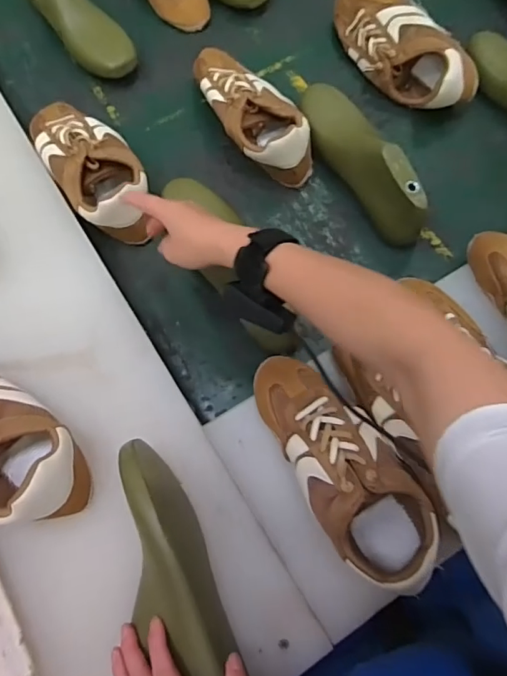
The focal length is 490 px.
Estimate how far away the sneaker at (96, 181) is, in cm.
63.6
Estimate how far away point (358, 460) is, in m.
0.45
